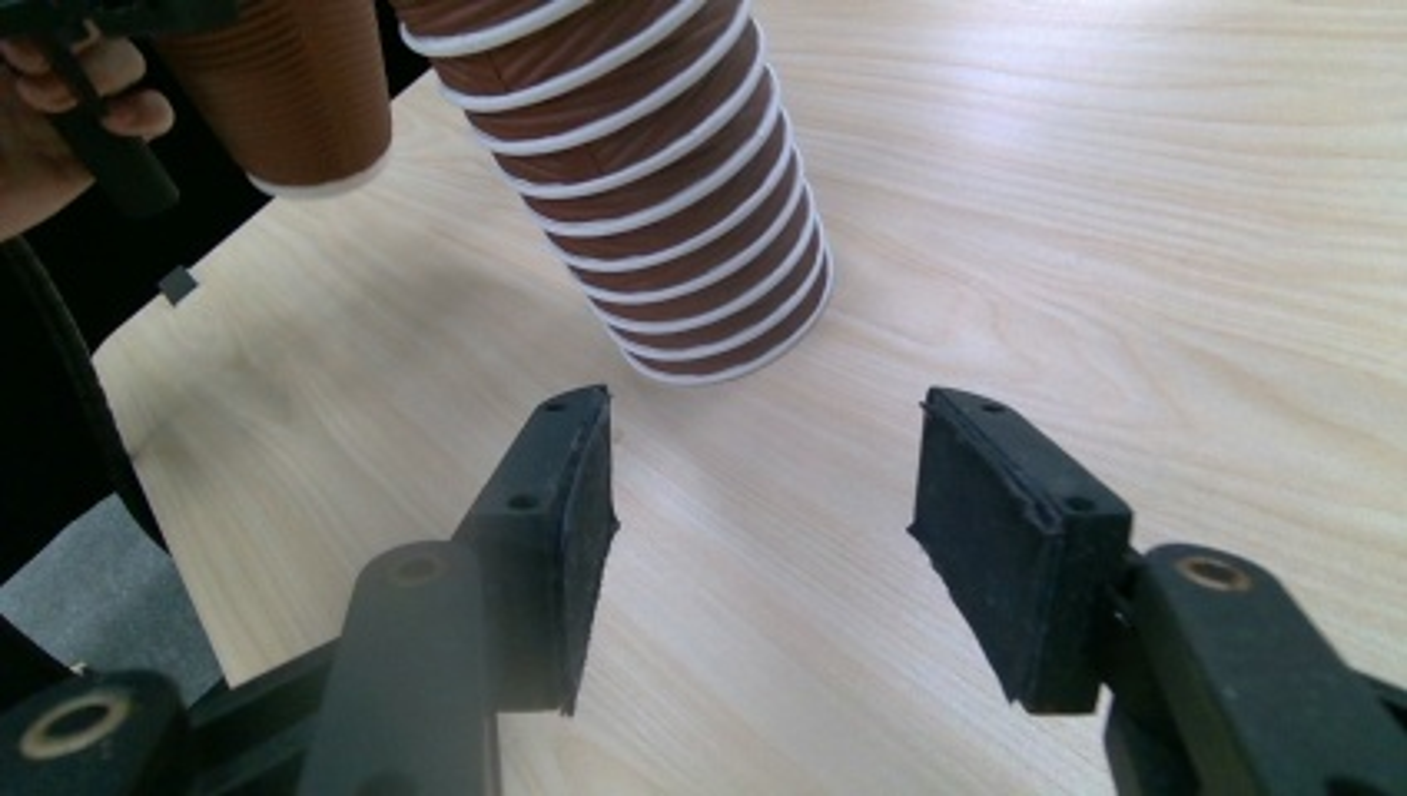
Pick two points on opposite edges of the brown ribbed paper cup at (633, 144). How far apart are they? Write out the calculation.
Physical size ≈ 8.0 cm
Opposite edges: (531, 216), (766, 53)
Size in the image = sqrt((766 - 531)^2 + (216 - 53)^2) = 286 px
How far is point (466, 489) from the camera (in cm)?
26.6
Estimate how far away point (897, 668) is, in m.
0.177
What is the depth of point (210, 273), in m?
0.471
